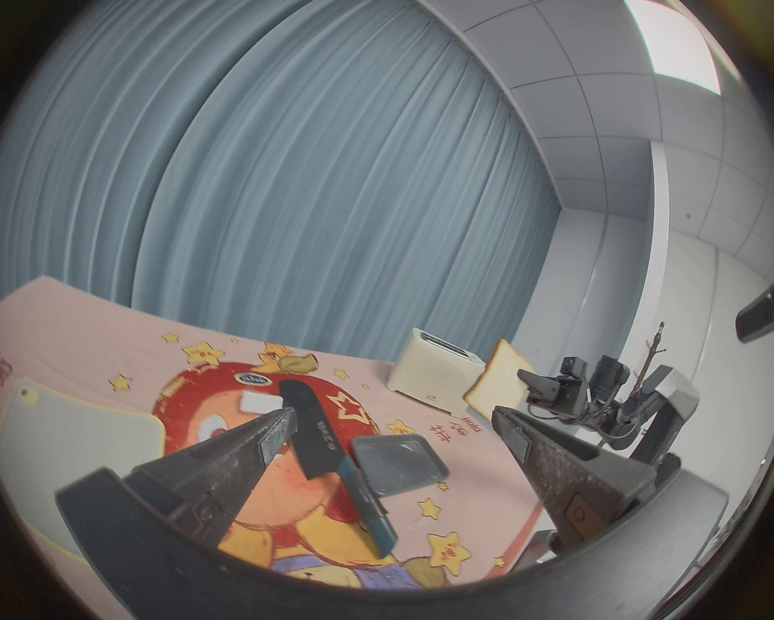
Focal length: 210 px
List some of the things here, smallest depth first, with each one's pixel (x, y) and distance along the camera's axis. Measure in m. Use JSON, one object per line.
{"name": "black cleaver knife", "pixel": [319, 451], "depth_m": 0.227}
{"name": "white rectangular block", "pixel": [254, 403], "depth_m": 0.255}
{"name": "gray plastic tray", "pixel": [393, 465], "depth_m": 0.281}
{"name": "white toaster", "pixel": [430, 369], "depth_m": 0.504}

